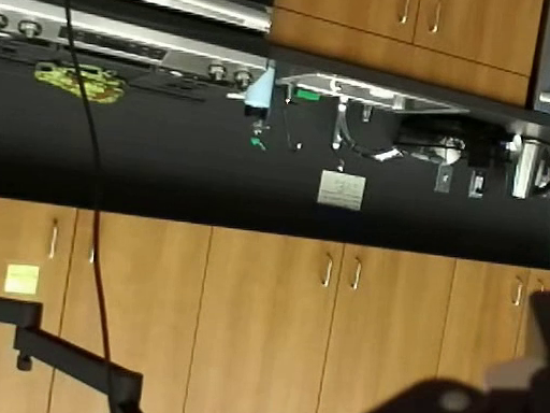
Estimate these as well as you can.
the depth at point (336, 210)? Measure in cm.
258.4 centimetres
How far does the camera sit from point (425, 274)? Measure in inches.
98.7 inches
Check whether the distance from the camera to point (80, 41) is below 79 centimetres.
no
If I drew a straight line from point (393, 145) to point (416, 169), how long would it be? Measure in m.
0.123 metres
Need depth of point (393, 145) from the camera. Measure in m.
2.623 metres
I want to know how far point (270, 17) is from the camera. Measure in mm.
1973 millimetres
